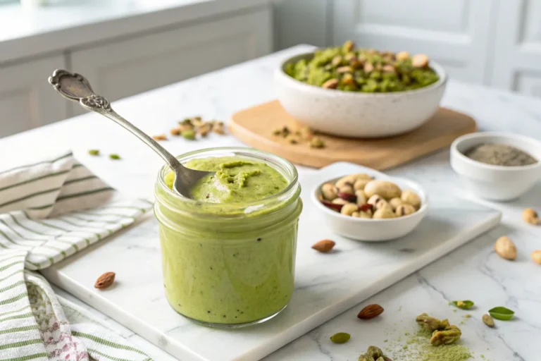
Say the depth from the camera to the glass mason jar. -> approximately 59.2cm
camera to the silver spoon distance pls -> approximately 66.0cm
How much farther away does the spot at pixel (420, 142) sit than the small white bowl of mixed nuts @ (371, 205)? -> approximately 15.3cm
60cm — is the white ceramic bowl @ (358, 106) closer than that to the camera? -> no
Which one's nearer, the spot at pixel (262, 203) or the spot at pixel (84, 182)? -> the spot at pixel (262, 203)
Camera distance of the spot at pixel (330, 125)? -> approximately 85.9cm
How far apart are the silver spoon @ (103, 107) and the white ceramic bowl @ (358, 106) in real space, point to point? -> approximately 25.3cm
